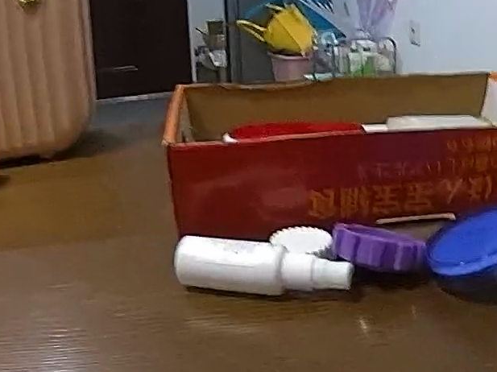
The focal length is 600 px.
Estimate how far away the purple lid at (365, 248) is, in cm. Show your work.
Actual span ≈ 5.3 cm
Endpoints: (331, 243), (425, 257)
Apparent span = √((425 − 331)² + (257 − 243)²) = 95 px
Distance = focal length × actual span ÷ apparent span = 600 × 5.3 ÷ 95 = 33.5 cm
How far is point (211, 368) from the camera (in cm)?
27.7
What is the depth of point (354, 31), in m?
2.66
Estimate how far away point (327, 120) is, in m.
0.60
